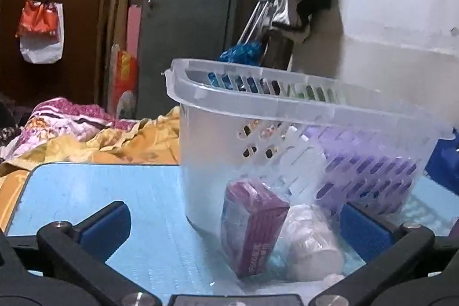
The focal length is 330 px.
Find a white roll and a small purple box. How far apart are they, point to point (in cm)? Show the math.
White roll: pixel (311, 242), depth ≈ 21.8 cm
Small purple box: pixel (252, 225), depth ≈ 21.7 cm
Offset in the image plane ≈ 4.5 cm
Depth offset = 21.8 − 21.7 = 0.1 cm
Straight-line distance = √(offset in the image plane² + depth offset²) = √(4.5² + 0.1²) = 4.5 cm
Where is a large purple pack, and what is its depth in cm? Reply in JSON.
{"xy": [362, 165], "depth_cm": 28.3}
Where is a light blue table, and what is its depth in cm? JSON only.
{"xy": [93, 187], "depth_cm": 31.8}
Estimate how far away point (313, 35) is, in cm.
157.5
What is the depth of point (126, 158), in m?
0.973
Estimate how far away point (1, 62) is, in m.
1.965
